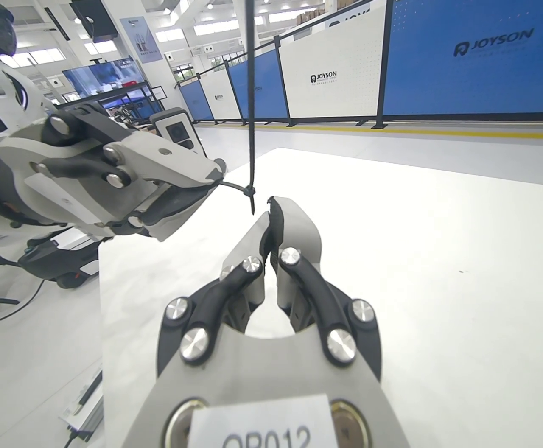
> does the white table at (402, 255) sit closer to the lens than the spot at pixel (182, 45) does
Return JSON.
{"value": true}
